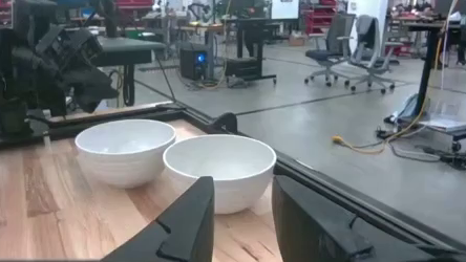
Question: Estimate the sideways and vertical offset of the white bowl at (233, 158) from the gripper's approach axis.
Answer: right by 0.9 inches and down by 6.5 inches

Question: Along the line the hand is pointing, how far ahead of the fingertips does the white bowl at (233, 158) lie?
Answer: 14.6 inches

